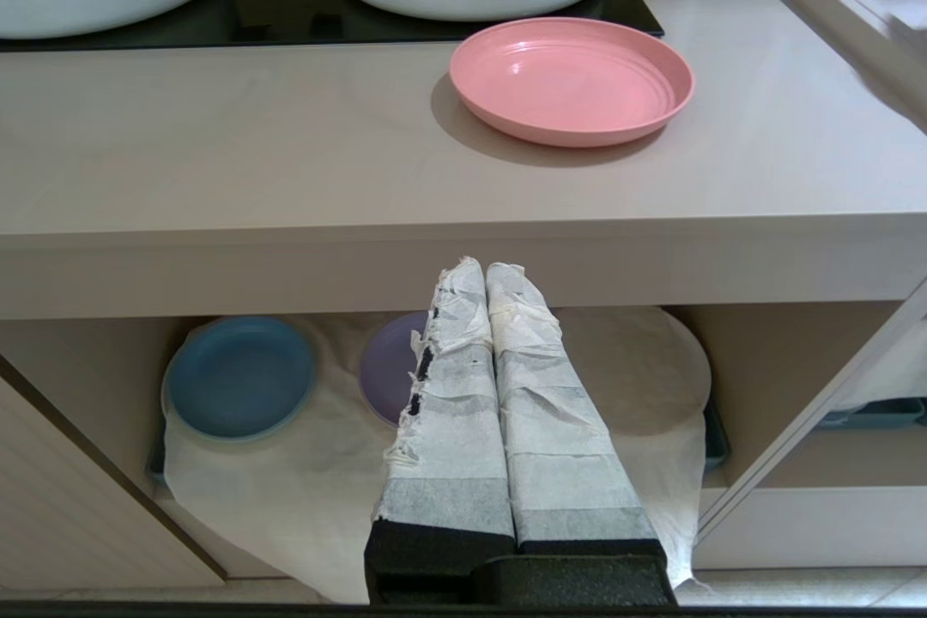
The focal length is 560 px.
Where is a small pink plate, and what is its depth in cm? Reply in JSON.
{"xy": [572, 79], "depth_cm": 48.2}
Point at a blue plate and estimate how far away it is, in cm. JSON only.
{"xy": [242, 377], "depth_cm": 76.6}
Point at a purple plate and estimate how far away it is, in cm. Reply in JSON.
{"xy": [392, 364], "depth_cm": 77.5}
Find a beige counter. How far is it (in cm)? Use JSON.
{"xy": [188, 146], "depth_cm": 43.1}
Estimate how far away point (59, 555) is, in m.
0.821
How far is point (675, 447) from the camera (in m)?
0.716
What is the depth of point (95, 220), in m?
0.376
